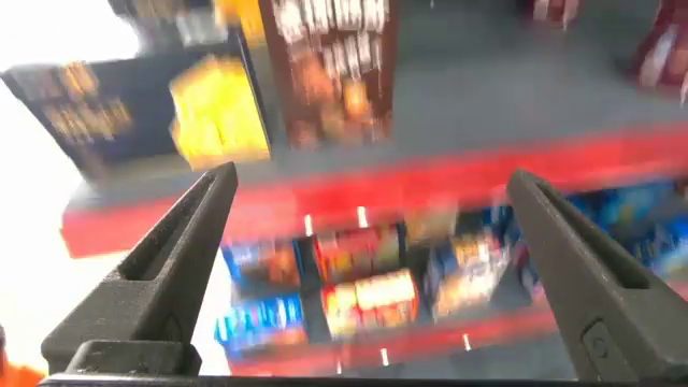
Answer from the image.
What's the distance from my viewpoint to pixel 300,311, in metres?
0.503 metres.
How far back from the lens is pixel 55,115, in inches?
9.2 inches.
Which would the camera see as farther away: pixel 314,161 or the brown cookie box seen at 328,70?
Pixel 314,161.
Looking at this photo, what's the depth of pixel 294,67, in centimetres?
23.6 centimetres.
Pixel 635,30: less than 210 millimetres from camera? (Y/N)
N.
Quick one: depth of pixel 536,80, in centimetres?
35.2 centimetres.
